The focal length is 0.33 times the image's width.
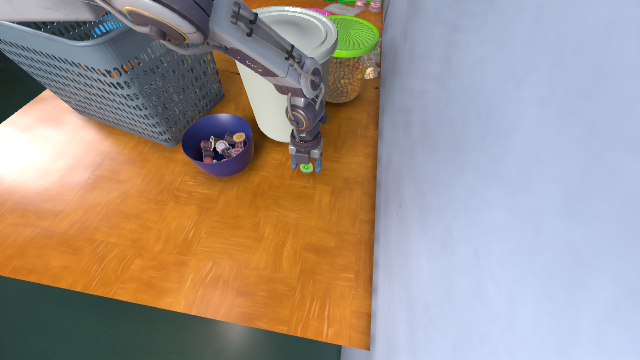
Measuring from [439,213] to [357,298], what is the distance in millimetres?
310

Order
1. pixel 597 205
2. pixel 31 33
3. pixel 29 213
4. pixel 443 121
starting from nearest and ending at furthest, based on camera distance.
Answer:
pixel 597 205 < pixel 443 121 < pixel 31 33 < pixel 29 213

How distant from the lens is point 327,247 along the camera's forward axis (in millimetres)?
519

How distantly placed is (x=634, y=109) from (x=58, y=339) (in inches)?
52.93

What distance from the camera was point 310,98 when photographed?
0.40 metres

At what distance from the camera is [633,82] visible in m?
0.09

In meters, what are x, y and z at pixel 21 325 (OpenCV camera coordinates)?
(-1.034, 0.504, 0.788)

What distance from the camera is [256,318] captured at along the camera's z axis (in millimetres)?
440

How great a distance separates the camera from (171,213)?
0.55 metres

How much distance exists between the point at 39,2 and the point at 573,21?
0.65m

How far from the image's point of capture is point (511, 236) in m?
0.14

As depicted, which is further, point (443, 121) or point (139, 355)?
point (139, 355)

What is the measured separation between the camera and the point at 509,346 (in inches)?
5.16

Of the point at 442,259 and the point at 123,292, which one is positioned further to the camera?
the point at 123,292

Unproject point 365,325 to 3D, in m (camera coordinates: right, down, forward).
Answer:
(0.088, 0.281, 0.440)

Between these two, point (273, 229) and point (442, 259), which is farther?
point (273, 229)

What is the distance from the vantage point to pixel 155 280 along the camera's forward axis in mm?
470

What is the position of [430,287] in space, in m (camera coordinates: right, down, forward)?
(0.113, 0.110, 0.233)

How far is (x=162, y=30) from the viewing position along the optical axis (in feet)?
0.74

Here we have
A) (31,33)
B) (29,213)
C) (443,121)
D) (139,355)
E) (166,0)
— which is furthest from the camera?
(139,355)

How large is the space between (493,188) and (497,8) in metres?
0.16

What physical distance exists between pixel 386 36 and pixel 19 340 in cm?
170.2

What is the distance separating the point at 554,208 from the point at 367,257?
42.3 centimetres
